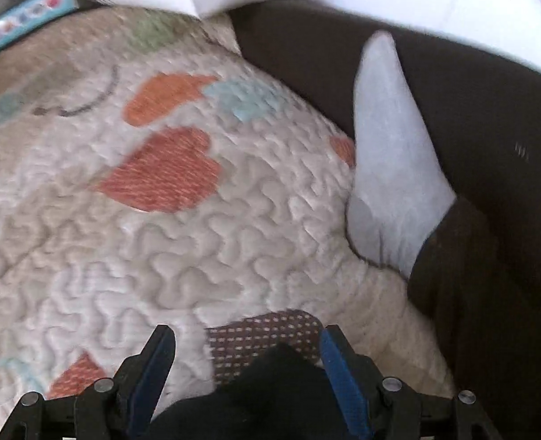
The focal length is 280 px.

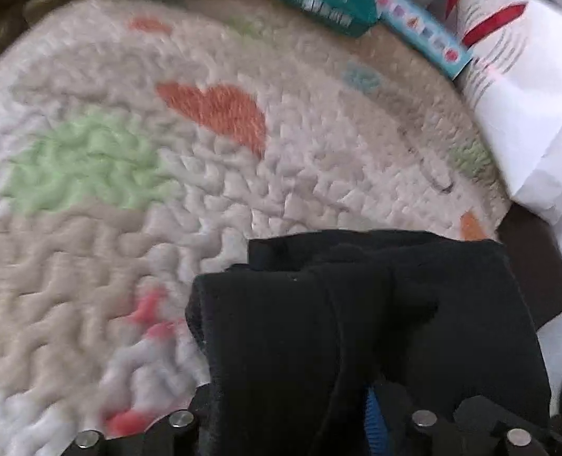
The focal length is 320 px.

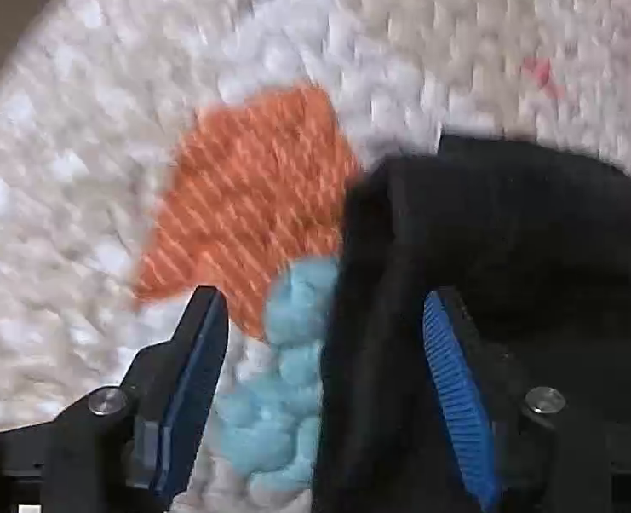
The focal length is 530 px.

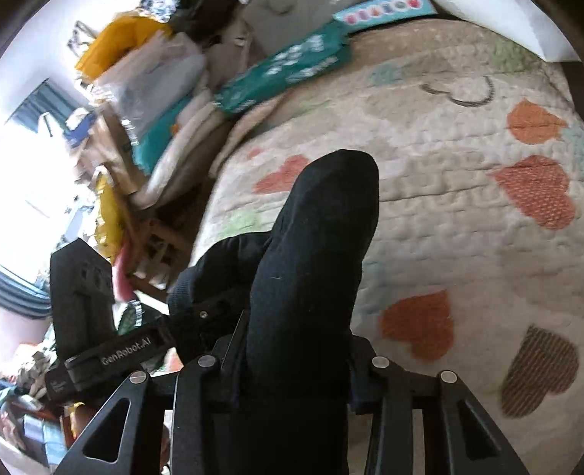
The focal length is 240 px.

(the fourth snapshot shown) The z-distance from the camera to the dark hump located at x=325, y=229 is 0.098 meters.
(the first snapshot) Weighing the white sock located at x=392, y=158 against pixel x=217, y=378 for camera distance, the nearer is pixel x=217, y=378.
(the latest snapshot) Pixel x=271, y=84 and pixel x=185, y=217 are 0.902 meters apart.
